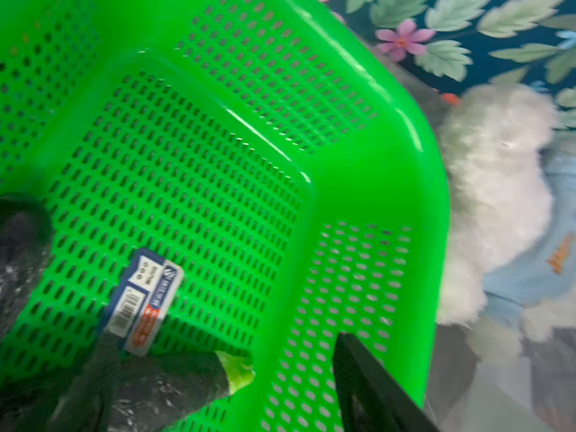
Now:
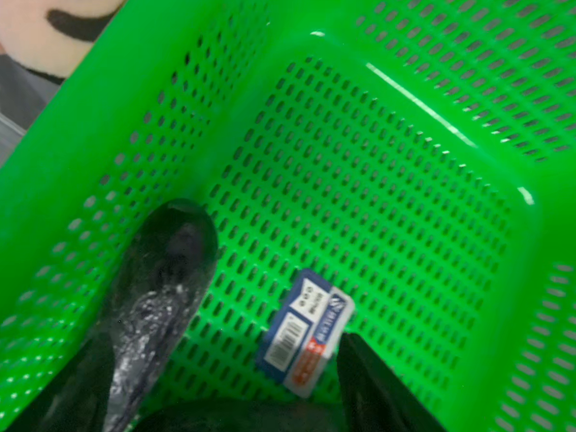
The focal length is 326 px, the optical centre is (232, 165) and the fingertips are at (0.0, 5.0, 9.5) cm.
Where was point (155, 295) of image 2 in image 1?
out of view
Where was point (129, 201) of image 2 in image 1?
out of view
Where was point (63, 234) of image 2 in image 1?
out of view
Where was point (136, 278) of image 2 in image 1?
out of view
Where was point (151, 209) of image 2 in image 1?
out of view
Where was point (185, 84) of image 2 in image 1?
[4, 86]
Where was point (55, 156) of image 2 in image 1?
out of view
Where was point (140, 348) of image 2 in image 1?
out of view
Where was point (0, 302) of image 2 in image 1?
out of view
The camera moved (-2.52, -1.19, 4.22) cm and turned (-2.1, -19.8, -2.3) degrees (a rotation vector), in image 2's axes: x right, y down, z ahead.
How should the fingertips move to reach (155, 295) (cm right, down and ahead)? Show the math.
Match in image 1: out of view, so can't triangulate
Depth by eye ≈ 13.1 cm
Right of the camera ≈ -3.1 cm
Down from the camera ≈ 4.9 cm
Offset = (right, down, depth) - fingertips = (-3.1, 4.9, 13.1) - (0.0, 5.0, 9.5) = (-3.1, -0.1, 3.6) cm
If I closed now, would that point be between the fingertips? no
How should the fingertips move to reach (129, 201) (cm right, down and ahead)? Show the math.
Match in image 1: out of view, so can't triangulate
Depth by eye ≈ 12.5 cm
Right of the camera = (x - centre x) · depth / focal length = (129 - 232) · 12.5 / 326 = -3.9 cm
Down from the camera = (y - centre y) · depth / focal length = (201 - 165) · 12.5 / 326 = 1.4 cm
Offset = (right, down, depth) - fingertips = (-3.9, 1.4, 12.5) - (0.0, 5.0, 9.5) = (-3.9, -3.6, 3.0) cm
If I closed now, would that point be between the fingertips? no
